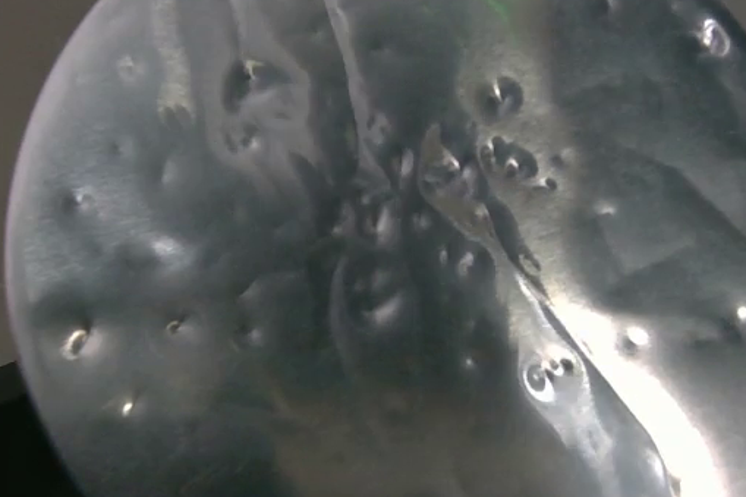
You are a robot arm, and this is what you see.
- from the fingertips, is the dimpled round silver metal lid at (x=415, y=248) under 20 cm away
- Yes
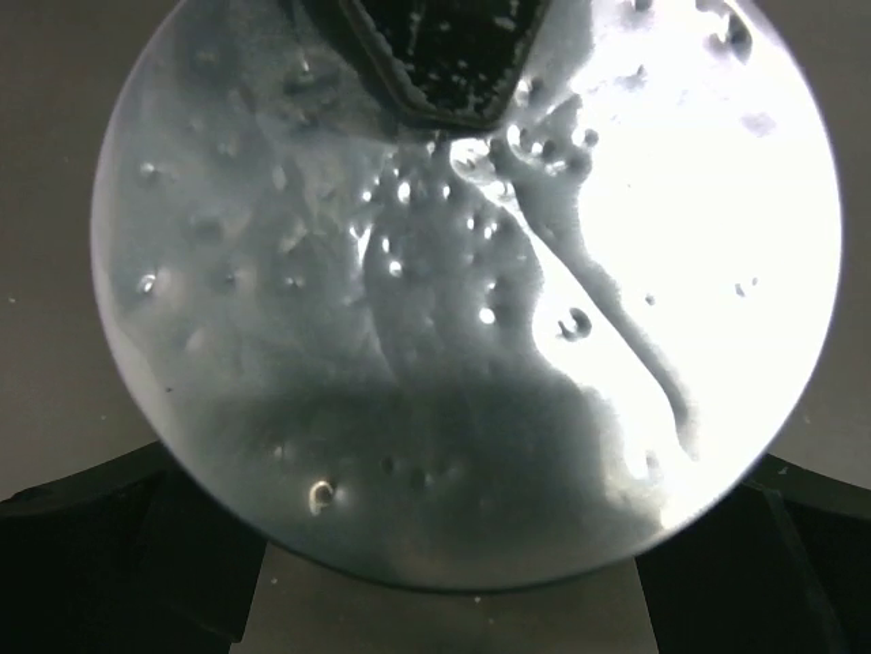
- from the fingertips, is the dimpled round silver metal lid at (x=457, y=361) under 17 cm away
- Yes
